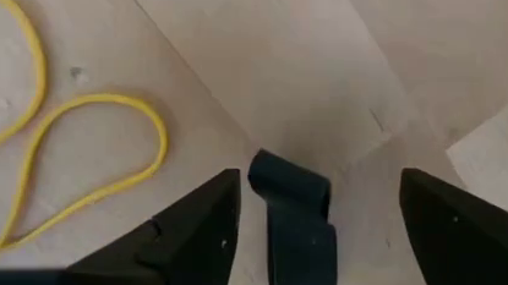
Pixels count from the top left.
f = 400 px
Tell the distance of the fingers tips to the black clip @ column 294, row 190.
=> 0.5 inches
